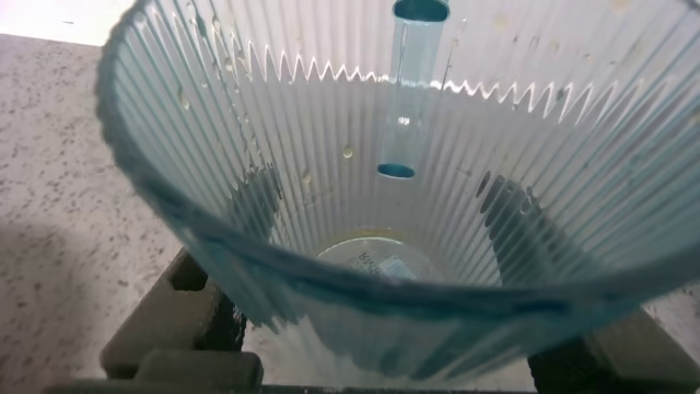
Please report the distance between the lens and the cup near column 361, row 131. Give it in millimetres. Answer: Around 154mm.
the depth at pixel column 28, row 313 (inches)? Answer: Depth: 6.6in.
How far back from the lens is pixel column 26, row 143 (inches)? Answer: Depth: 8.6in.
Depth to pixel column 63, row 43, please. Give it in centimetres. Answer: The depth is 26.7cm.
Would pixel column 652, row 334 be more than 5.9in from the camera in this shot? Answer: no
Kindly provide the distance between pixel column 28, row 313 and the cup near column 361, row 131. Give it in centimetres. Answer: They're about 18.0cm apart.
